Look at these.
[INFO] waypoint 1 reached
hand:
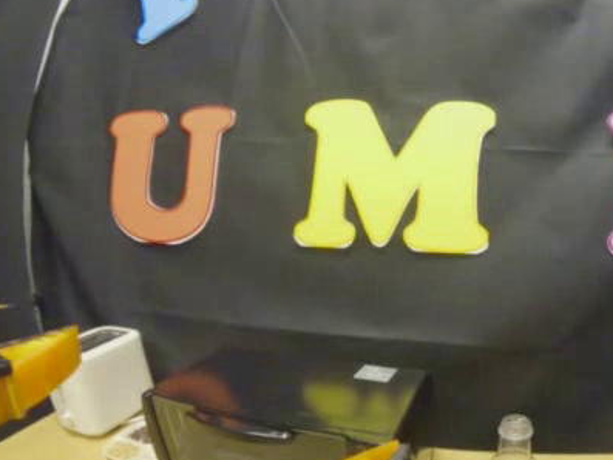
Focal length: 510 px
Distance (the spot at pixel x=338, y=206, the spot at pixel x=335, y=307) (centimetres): 21.2
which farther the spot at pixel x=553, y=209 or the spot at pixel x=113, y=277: spot at pixel x=113, y=277
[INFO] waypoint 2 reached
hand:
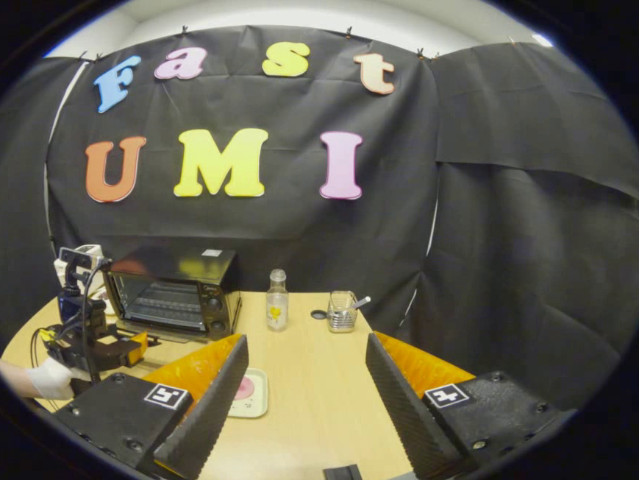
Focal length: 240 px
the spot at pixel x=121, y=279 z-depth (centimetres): 46.1
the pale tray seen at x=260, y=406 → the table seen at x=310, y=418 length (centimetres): 9.9
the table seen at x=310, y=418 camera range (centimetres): 31.7
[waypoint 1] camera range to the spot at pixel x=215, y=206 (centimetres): 94.3
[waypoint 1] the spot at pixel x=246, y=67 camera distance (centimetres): 96.1
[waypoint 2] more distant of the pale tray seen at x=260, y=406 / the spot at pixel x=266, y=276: spot at pixel x=266, y=276
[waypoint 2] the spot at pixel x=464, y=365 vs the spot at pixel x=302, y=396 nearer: spot at pixel x=302, y=396
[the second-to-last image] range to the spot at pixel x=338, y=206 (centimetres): 92.2
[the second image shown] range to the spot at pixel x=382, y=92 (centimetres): 86.2
